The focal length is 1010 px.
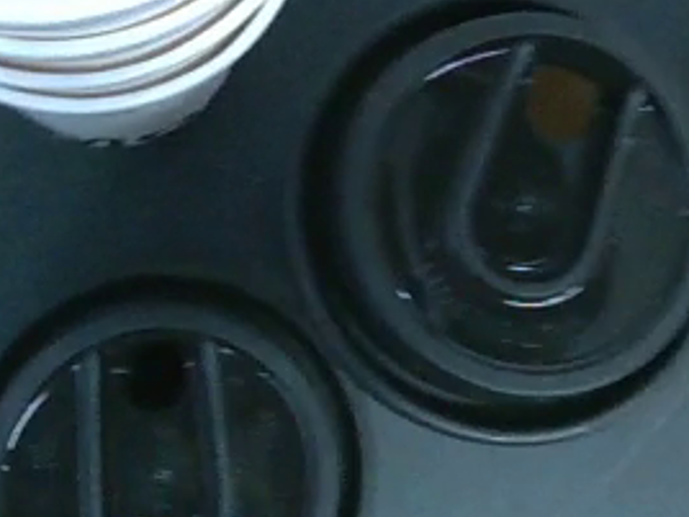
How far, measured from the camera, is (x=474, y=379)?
0.174 metres

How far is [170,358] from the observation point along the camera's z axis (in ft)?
0.672

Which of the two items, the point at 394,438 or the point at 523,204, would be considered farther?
the point at 394,438

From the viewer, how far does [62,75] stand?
0.163m

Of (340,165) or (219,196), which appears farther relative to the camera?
(219,196)

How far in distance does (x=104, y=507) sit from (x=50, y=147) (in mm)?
123

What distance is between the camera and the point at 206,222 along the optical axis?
293mm

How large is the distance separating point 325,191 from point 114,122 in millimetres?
57

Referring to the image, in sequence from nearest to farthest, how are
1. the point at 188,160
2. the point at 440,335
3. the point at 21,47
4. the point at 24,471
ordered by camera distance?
the point at 21,47
the point at 440,335
the point at 24,471
the point at 188,160

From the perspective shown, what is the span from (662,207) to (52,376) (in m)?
0.121

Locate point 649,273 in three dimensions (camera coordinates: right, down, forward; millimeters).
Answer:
(55, 3, 182)

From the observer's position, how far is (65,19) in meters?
0.135

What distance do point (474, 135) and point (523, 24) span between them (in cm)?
2.2

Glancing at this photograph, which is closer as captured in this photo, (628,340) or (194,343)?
(628,340)

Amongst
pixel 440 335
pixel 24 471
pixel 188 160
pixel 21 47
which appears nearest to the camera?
pixel 21 47

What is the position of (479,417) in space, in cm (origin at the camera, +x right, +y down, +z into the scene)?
(2.5, 2.9, 18.7)

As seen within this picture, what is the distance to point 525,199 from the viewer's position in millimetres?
182

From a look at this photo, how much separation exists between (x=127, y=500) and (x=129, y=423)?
1.5 cm

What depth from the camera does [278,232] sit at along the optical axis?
0.296m

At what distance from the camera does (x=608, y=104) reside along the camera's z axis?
0.183 metres

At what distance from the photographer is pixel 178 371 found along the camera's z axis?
0.206 meters

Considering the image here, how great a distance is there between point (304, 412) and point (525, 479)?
119mm

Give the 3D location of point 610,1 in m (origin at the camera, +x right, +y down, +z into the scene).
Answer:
(0.086, -0.083, 0.317)
